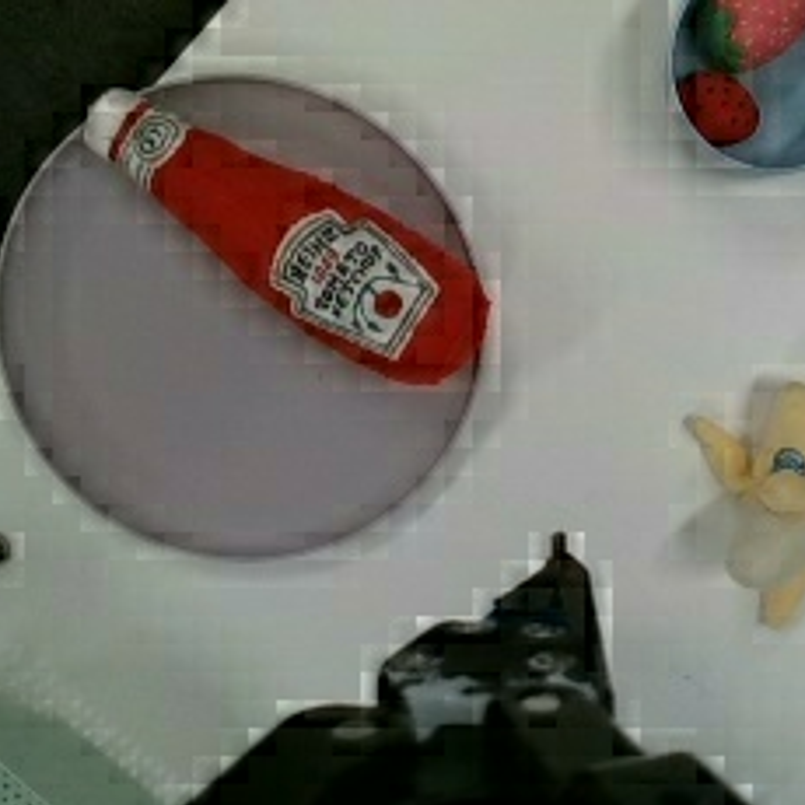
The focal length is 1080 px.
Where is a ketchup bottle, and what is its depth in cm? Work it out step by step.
Pixel: (376, 292)
Opposite edges: (92, 113), (475, 353)
Apparent size = √((475 − 92)² + (353 − 113)²) = 452 px
Physical size ≈ 22.9 cm
Depth = focal length × physical size / apparent size = 1080 × 22.9 / 452 = 54.7 cm
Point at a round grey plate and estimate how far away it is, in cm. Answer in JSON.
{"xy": [232, 442], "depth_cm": 55.2}
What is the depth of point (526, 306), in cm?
54.6
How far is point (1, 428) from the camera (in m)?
0.554
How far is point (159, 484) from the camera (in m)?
0.552
